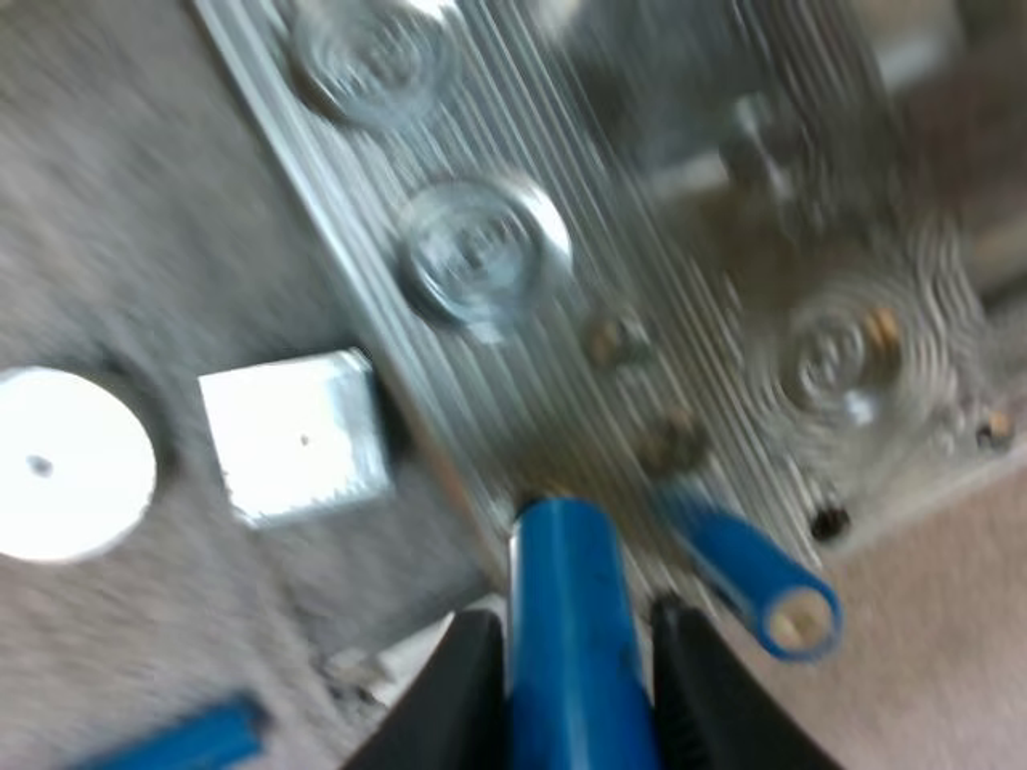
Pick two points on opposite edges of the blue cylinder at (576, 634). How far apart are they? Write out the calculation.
Actual size ≈ 1.4 cm
Endpoints: (509, 634), (634, 634)
Apparent size = 634 - 509 = 125 px
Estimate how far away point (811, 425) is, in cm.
24.2
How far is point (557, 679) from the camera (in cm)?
10.1
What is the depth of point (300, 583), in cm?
28.9
